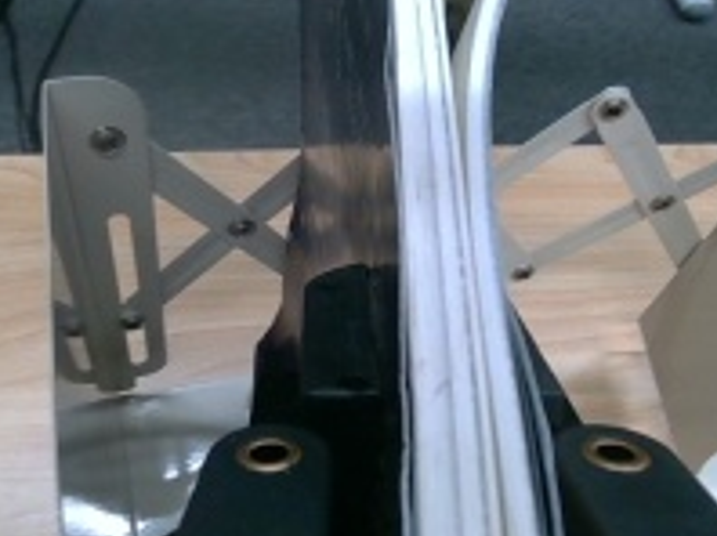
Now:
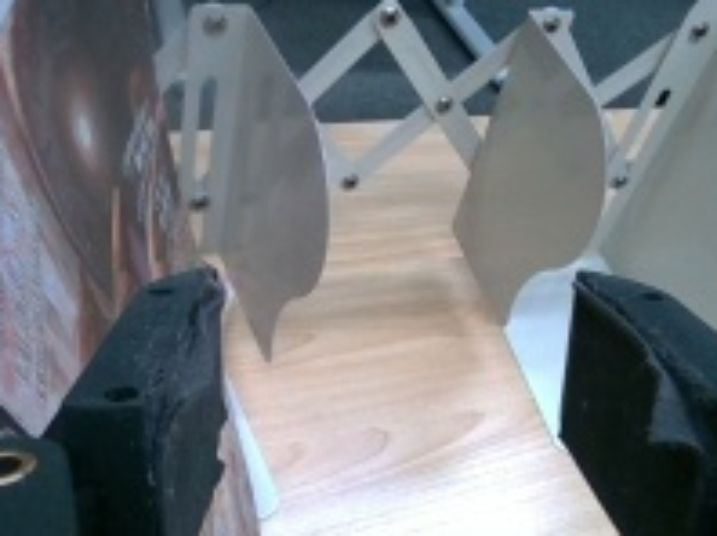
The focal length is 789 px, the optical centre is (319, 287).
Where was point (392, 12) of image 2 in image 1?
[617, 104]
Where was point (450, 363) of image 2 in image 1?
hidden
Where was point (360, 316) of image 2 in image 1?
hidden
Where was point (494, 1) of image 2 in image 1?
out of view
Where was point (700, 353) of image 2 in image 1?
on the gripper
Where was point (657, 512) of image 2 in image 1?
on the gripper
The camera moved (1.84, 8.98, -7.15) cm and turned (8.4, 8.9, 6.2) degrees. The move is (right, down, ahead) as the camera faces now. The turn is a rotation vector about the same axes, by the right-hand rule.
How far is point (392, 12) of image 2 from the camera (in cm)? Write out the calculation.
Same point in image 1: (617, 104)
Lens distortion: small
Without the rotation = (617, 104) rotated by (-8.4, -8.9, -6.2) degrees = (465, 205)
Parallax in y = 205 − 12 = 193 px
Pixels from centre = 205 − 287 = -82 px
Depth = (focal length × move down − pixels from centre × move ahead) / parallax = (789 × 8.98 − (-82) × (-7.15)) / 193 = (7085.22 − 586.3) / 193 = 6498.92 / 193 = 33.7 cm
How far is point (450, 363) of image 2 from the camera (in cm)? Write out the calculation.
Same point in image 1: hidden, so can't triangulate
Depth ≈ 40.2 cm
